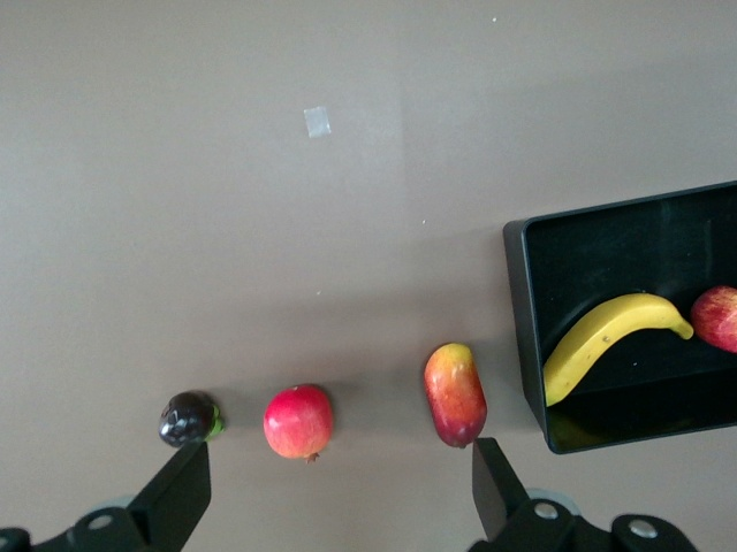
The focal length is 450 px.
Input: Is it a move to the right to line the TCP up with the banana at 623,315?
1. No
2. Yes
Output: 2. Yes
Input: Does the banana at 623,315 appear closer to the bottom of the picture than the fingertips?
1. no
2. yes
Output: 1. no
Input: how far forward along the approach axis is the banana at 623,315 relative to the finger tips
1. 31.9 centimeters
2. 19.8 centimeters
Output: 1. 31.9 centimeters
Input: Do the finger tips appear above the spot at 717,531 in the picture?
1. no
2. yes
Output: 2. yes
